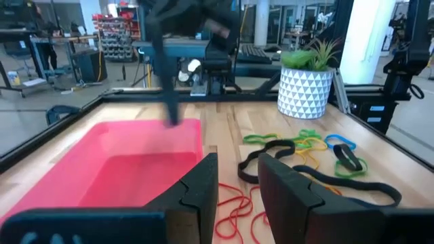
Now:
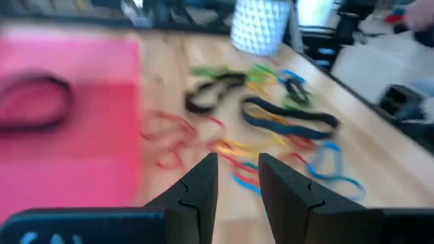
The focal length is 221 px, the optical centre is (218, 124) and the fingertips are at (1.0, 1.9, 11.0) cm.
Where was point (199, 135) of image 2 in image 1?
[253, 205]
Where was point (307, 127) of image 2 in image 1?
[363, 200]
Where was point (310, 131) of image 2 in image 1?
[367, 205]
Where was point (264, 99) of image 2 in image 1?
[314, 169]
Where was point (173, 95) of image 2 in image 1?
[227, 165]
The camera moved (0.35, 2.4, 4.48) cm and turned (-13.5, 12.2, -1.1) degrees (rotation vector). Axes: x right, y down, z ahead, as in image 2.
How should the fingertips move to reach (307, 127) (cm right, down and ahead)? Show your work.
Same point in image 1: (363, 200)
Lens distortion: small
Without the rotation = (363, 200) rotated by (13.5, -12.2, 1.1) degrees = (297, 142)
Parallax in y = 142 - 127 = 15 px
Pixels from centre = 142 - 124 = 18 px
Depth = (focal length × move down - pixels from centre × move ahead) / parallax = (221 × 2.4 - 18 × 4.48) / 15 = (530.4 - 80.64) / 15 = 449.76 / 15 = 30.0 cm
Right of the camera = (x - centre x) × depth / focal length = (307 - 218) × 30.0 / 221 = 12.1 cm
Down from the camera = (y - centre y) × depth / focal length = (127 - 124) × 30.0 / 221 = 0.4 cm
Offset = (right, down, depth) - fingertips = (12.1, 0.4, 30.0) - (1.0, 1.9, 11.0) = (11.1, -1.5, 19.0) cm
Between the fingers? no
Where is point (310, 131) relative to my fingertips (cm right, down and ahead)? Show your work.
Same point in image 1: (367, 205)
Lens distortion: small
Without the rotation = (367, 205) rotated by (13.5, -12.2, 1.1) degrees = (300, 146)
Parallax in y = 146 - 131 = 15 px
Pixels from centre = 146 - 124 = 22 px
Depth = (focal length × move down - pixels from centre × move ahead) / parallax = (221 × 2.4 - 22 × 4.48) / 15 = (530.4 - 98.56) / 15 = 431.84 / 15 = 28.8 cm
Right of the camera ≈ 12.1 cm
Down from the camera ≈ 1.0 cm
Offset = (right, down, depth) - fingertips = (12.1, 1.0, 28.8) - (1.0, 1.9, 11.0) = (11.1, -0.9, 17.8) cm
Between the fingers? no
